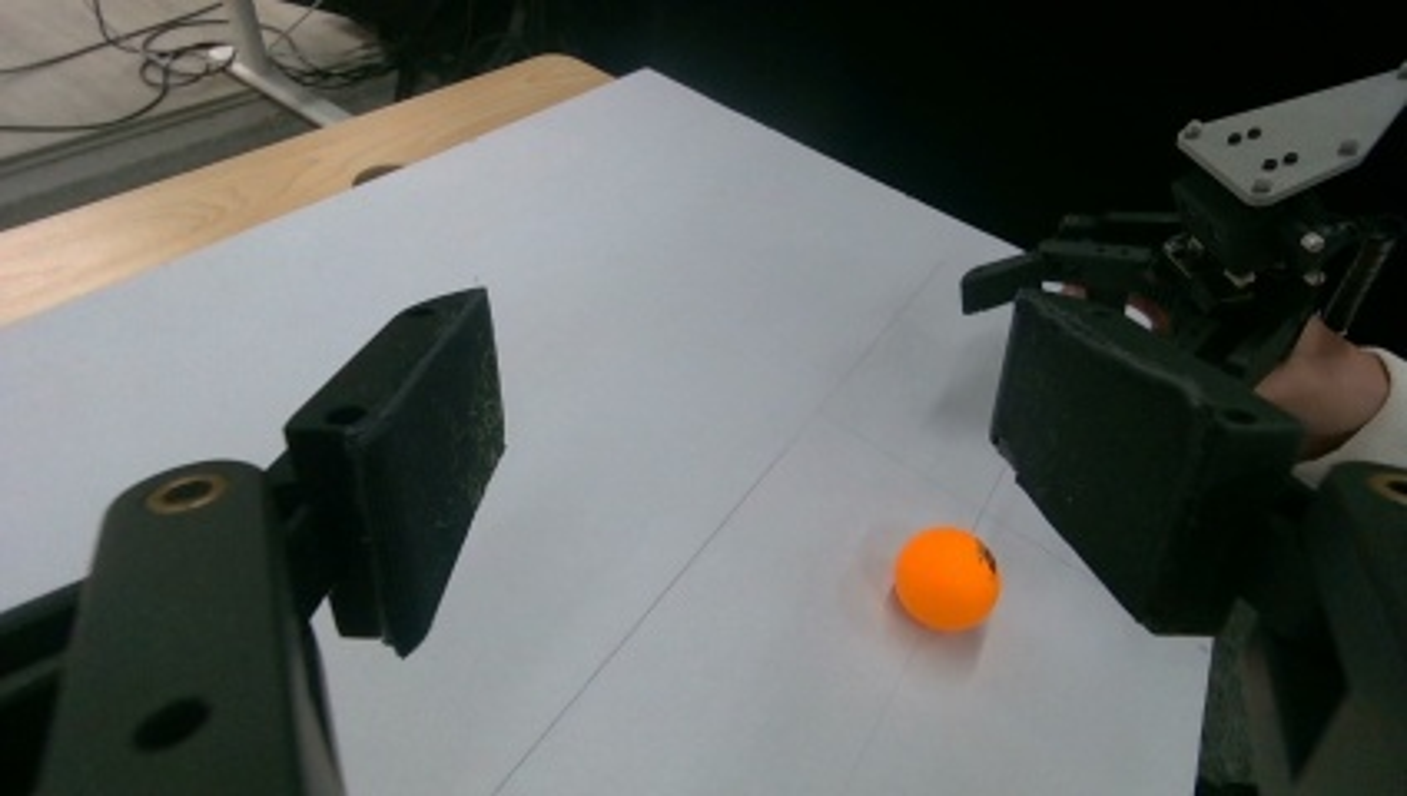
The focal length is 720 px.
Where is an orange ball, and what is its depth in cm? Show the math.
Location: (944, 568)
Opposite edges: (897, 578), (1000, 578)
Size in pixels = 1000 − 897 = 103 px
Real size ≈ 3.8 cm
Depth = focal length × real size / size in pixels = 720 × 3.8 / 103 = 26.6 cm
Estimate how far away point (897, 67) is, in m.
1.175
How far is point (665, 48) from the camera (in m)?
1.467
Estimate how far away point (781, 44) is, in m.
1.295
